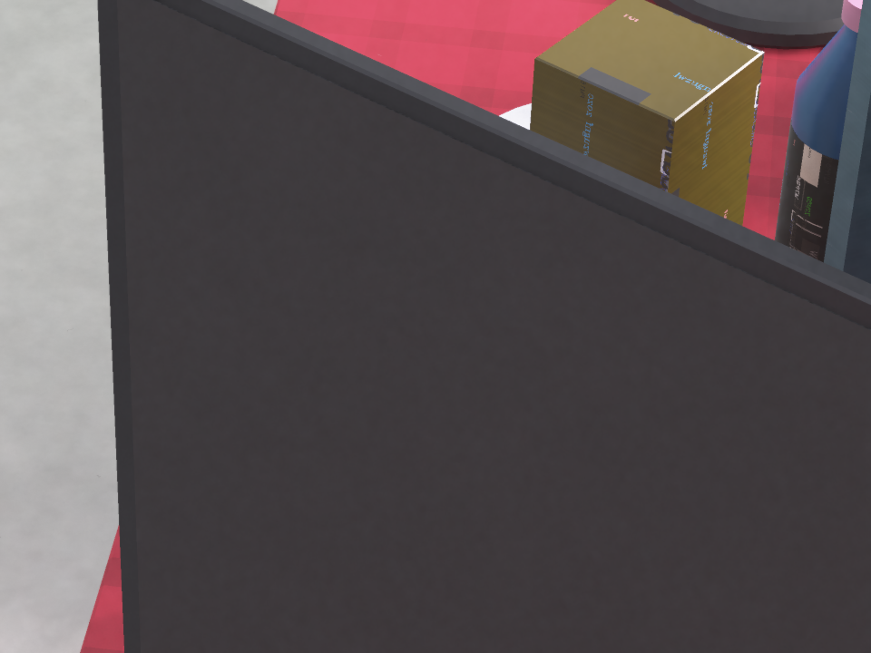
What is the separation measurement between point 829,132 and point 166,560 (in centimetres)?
45.5

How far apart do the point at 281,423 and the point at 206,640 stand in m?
0.130

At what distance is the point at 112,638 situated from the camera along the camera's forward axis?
1.290 metres

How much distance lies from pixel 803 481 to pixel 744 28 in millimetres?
830

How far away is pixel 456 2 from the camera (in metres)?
1.699

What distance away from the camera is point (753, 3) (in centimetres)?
167.6

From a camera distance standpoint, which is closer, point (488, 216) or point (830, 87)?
point (488, 216)

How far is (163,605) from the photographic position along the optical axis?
1104 millimetres

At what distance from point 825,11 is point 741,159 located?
0.358 metres

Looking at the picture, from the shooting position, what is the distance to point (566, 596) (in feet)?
3.139

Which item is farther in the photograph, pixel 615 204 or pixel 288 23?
pixel 288 23

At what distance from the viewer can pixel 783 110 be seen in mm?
1626

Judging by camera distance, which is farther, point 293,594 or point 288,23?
point 293,594

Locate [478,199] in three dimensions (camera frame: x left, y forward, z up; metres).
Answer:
(-0.013, 0.889, 0.038)

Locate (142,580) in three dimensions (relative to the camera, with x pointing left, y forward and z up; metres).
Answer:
(0.109, 1.104, -0.095)

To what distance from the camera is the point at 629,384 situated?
88.9 cm

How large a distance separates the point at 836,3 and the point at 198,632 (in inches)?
28.51

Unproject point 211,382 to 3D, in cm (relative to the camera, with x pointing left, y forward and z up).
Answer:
(7.7, 101.7, -1.9)

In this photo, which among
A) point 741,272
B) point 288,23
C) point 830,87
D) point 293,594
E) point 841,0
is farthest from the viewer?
point 841,0

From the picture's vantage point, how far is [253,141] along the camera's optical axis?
0.940 m

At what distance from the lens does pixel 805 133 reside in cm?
140.9

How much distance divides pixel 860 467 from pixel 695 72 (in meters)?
0.473

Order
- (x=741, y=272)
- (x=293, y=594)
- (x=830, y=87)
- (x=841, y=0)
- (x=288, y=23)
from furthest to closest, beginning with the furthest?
1. (x=841, y=0)
2. (x=830, y=87)
3. (x=293, y=594)
4. (x=288, y=23)
5. (x=741, y=272)
